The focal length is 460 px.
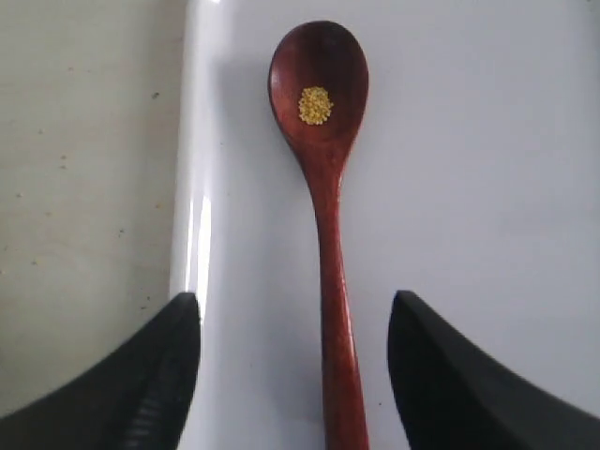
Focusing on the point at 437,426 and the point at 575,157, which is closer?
the point at 437,426

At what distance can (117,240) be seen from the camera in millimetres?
202

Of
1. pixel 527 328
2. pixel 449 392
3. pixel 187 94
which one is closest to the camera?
pixel 449 392

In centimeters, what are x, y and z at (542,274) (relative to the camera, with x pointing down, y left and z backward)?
(2.6, -9.2, -17.6)

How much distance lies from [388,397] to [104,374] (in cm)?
12.4

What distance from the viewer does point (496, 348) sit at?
0.565 ft

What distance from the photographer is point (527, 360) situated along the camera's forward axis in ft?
0.56

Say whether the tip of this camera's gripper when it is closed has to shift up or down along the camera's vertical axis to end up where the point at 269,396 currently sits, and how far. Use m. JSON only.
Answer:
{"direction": "down", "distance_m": 0.042}

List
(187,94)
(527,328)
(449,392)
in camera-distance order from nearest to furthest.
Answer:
1. (449,392)
2. (527,328)
3. (187,94)

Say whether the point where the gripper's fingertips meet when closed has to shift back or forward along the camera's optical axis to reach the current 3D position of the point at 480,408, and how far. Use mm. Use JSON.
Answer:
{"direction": "back", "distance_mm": 50}

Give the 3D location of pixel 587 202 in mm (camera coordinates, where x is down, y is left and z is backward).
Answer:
(-1, -111, -180)

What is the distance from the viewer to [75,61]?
0.739 feet

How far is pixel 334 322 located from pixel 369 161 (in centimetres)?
6.8

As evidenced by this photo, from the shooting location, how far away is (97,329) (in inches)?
7.66

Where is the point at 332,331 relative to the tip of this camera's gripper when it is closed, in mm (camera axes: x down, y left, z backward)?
(15, -13, -53)

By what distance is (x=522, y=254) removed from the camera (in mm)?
178

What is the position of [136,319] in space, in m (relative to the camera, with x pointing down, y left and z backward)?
(0.047, 0.068, -0.193)

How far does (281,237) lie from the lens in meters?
0.19

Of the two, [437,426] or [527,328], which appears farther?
[527,328]

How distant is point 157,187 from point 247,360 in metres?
0.08

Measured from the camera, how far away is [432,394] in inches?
3.47

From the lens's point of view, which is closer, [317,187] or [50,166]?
[317,187]

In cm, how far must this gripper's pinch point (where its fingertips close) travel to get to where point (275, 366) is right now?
6.9

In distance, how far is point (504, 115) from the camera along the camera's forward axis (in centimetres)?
19.1

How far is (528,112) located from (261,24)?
0.401ft

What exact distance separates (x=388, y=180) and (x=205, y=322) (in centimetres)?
9.4

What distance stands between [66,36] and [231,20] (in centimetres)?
8.4
